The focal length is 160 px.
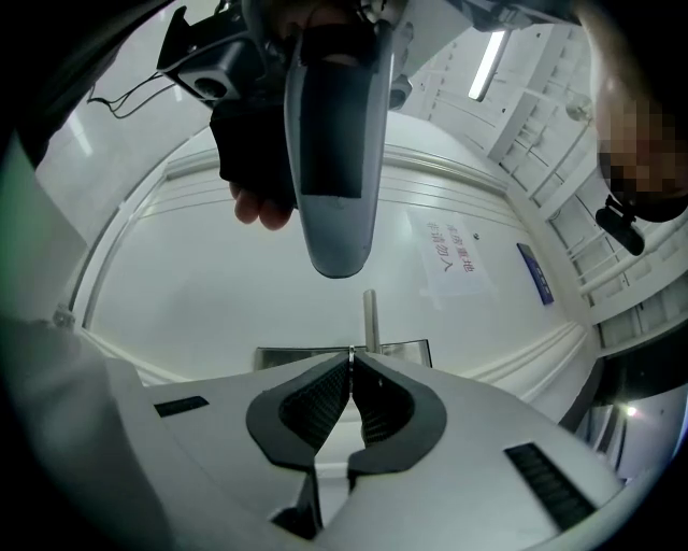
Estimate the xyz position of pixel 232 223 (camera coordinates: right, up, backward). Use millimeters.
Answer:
(-317, 141, -387)

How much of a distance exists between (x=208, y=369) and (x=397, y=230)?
1.789 ft

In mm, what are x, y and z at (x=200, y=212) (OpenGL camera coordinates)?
(-469, 197, -397)

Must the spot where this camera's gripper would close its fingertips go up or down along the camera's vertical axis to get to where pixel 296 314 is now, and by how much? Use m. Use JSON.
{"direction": "down", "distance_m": 0.025}

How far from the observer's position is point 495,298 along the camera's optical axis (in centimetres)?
36.9

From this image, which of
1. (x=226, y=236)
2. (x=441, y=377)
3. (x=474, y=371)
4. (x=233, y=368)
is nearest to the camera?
(x=441, y=377)

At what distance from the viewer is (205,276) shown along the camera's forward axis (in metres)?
0.31

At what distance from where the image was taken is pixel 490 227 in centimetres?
52.7

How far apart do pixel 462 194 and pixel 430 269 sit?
0.53 m

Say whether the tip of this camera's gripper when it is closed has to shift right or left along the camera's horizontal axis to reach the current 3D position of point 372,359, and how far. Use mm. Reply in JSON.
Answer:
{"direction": "right", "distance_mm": 23}

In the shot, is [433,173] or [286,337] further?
[433,173]

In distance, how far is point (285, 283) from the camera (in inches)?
12.83

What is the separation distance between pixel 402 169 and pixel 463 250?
0.45 meters

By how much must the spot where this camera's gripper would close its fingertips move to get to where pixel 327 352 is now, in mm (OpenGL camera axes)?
(-28, -87, -165)

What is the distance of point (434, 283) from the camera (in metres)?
0.37

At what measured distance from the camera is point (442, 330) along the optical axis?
31.5 centimetres

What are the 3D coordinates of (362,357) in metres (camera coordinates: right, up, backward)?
(0.010, -0.054, -0.098)

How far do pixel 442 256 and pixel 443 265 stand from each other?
0.03 m

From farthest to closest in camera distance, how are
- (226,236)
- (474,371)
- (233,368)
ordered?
(226,236)
(474,371)
(233,368)

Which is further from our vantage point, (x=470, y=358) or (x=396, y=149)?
(x=396, y=149)

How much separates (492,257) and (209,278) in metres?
0.83

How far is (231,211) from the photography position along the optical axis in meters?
0.41

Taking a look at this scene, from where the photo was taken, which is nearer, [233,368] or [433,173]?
[233,368]

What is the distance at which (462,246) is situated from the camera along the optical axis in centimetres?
44.4

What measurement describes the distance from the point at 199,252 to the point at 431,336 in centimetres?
59.2

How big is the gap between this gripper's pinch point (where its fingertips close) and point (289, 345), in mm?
205

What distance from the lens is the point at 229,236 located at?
36.6 cm
